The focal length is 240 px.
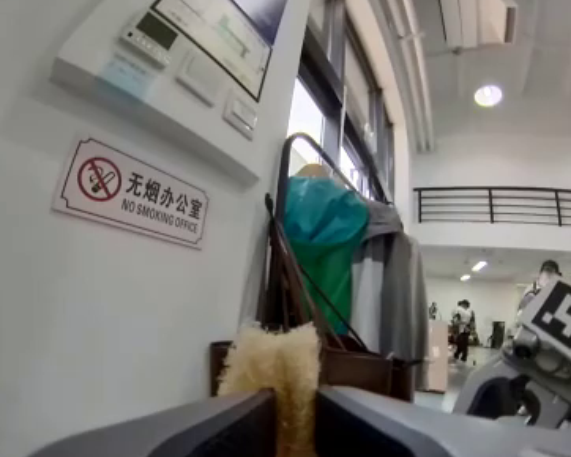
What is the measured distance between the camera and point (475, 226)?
3.72 m

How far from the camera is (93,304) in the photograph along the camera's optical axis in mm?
268

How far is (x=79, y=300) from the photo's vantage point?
0.25 m

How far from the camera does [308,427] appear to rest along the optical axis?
3.43 inches

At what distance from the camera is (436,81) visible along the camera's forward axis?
12.365 feet

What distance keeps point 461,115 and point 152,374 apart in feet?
20.85

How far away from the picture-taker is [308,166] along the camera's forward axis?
2.373 ft

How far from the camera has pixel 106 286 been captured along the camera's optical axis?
288mm

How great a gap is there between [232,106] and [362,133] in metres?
2.07

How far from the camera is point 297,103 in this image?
152.0cm

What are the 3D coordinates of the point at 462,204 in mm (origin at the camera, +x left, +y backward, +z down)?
(-3423, -4046, -597)

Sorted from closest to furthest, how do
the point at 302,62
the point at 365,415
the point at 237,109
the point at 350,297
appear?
the point at 365,415 < the point at 237,109 < the point at 350,297 < the point at 302,62

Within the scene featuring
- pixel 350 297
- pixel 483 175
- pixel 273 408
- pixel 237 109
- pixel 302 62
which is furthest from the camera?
pixel 483 175

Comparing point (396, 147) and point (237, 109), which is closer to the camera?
point (237, 109)

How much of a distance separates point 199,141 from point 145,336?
0.35 m

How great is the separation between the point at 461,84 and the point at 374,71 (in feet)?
6.13

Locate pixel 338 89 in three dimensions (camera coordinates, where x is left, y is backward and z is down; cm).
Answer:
(-39.7, -174.4, -109.0)

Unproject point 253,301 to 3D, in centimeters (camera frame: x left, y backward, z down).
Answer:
(7.2, -49.9, 16.0)

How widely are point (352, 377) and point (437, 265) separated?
5.49 meters

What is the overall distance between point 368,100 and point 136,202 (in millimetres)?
4145

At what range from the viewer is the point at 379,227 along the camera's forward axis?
0.61 meters

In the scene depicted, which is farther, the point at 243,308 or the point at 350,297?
the point at 350,297

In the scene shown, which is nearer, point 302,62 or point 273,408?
point 273,408
